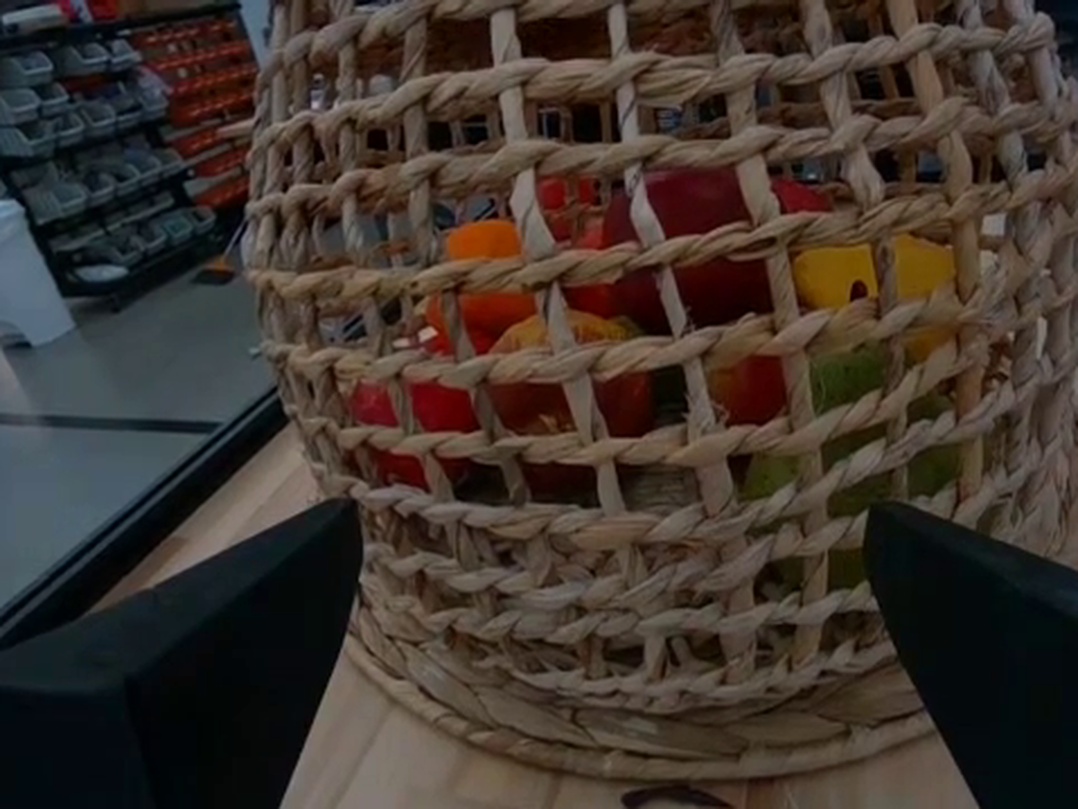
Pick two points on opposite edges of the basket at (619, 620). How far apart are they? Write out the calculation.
True size: about 25.1 cm
Opposite edges: (280, 390), (1072, 390)
Apparent size = 1072 - 280 = 792 px
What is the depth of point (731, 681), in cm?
21.0
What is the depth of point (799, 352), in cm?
17.3
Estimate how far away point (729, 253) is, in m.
0.168
